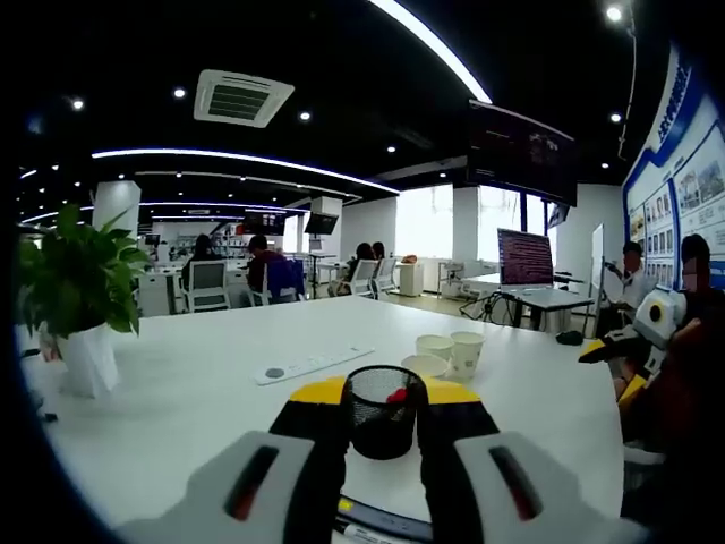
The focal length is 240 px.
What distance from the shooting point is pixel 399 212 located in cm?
550.1

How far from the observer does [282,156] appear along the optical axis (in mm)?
3757

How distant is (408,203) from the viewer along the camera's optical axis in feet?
17.699

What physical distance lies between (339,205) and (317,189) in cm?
71.3

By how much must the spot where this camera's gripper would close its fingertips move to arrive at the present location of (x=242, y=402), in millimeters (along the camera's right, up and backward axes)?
(-218, -156, -176)

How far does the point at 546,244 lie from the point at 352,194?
508.9cm

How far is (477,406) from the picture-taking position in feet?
0.249

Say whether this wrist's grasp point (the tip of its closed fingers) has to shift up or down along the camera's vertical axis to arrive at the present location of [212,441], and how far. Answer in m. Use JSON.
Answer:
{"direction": "down", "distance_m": 0.168}

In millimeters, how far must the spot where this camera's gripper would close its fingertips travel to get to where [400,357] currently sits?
433

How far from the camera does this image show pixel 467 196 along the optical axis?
4.570m

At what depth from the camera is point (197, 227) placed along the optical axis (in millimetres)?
4709

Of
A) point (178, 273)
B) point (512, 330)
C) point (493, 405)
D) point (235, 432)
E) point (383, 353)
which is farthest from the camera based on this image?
point (178, 273)

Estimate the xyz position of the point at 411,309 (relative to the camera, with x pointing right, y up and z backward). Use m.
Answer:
(0.138, -0.145, -0.987)

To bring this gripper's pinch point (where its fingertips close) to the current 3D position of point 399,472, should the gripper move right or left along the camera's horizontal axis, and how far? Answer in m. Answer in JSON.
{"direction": "right", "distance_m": 0.026}

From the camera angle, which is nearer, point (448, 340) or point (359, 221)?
point (448, 340)

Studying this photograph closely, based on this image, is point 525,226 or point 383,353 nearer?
point 383,353

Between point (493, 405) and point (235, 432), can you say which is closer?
point (235, 432)

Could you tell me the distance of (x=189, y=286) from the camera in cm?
185.3

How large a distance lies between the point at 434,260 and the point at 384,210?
1679mm

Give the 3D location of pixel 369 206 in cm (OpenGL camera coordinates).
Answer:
(-21.7, 167.2, -567.3)

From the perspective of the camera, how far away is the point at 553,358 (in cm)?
45.4

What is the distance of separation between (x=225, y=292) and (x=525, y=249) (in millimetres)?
2655

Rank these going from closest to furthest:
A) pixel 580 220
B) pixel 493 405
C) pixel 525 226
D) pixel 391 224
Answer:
1. pixel 493 405
2. pixel 525 226
3. pixel 580 220
4. pixel 391 224

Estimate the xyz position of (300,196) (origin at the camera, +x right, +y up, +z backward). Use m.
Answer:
(-1.955, 1.970, -5.534)

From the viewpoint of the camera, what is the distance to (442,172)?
4.693m

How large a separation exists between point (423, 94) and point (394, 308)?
254.8 cm

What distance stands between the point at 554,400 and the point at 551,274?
2.561 feet
